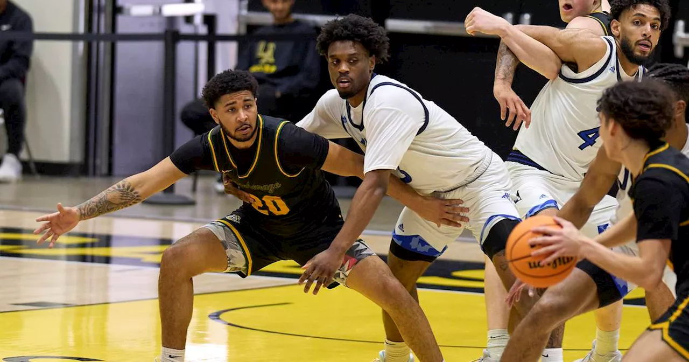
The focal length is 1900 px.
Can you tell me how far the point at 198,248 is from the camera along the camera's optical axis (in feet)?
28.0

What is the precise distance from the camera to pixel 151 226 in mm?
17503

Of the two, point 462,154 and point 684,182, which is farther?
point 462,154

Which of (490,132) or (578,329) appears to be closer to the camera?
(578,329)

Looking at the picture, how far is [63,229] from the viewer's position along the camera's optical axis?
863cm

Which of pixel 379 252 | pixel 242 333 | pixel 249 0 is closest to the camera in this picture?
pixel 242 333

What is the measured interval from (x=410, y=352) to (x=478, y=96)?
10909 millimetres

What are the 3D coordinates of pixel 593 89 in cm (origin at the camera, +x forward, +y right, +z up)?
(893, 117, 43)

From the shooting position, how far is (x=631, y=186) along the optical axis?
6.70 m

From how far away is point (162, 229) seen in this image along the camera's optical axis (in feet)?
56.2

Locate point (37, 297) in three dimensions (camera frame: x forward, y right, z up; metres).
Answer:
(11.35, -1.83, -0.69)

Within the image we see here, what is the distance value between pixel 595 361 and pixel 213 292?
350cm

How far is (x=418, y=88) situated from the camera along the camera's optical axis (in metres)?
20.8

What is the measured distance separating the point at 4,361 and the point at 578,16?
11.0 feet

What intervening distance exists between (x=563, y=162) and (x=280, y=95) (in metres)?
10.9

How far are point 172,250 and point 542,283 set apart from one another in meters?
2.44

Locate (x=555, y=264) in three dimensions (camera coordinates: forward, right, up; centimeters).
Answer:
(644, 72, -28)

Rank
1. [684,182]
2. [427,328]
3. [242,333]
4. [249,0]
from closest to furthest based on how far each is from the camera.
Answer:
[684,182] < [427,328] < [242,333] < [249,0]

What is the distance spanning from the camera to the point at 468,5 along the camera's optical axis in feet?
67.1

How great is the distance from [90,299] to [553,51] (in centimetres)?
373

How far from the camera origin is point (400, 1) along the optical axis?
2115 centimetres

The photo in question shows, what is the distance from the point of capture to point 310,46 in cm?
2022
